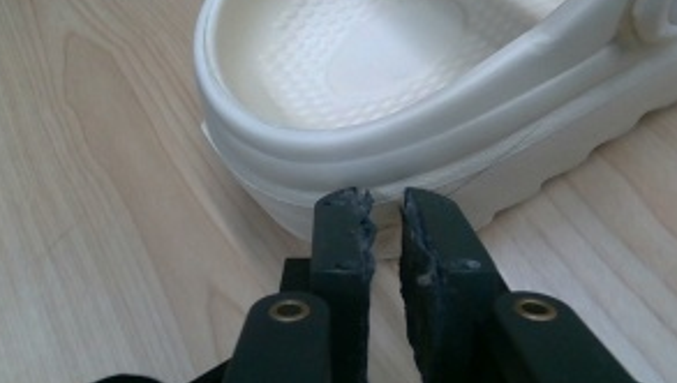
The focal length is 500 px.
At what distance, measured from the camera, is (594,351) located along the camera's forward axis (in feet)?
0.20

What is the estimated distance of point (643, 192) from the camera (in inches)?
5.33

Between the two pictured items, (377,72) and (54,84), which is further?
(54,84)

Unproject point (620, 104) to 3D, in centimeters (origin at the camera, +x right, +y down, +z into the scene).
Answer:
(6.1, -1.9, 10.9)

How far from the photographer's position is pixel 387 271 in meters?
0.12

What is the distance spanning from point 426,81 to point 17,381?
141 mm

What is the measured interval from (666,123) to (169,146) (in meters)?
0.15

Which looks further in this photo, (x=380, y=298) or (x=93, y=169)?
(x=93, y=169)

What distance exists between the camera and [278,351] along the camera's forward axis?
62mm

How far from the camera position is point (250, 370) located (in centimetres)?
5.8

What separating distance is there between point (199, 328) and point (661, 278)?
12.2cm

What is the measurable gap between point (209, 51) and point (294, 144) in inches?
1.32

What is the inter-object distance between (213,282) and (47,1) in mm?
152

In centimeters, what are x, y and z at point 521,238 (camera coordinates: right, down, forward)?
(4.9, 1.3, 13.5)

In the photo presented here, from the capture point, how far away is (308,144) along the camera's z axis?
0.304 ft

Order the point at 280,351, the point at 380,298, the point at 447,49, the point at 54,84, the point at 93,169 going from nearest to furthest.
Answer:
1. the point at 280,351
2. the point at 380,298
3. the point at 447,49
4. the point at 93,169
5. the point at 54,84

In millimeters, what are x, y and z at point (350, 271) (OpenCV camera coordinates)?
(2, 12, 74)

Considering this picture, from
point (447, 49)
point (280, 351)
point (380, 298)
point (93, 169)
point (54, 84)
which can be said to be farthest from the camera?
point (54, 84)

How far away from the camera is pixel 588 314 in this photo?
0.406ft

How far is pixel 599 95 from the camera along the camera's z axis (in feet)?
0.33

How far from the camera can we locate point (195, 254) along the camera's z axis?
14.9 cm

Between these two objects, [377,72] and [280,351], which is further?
[377,72]
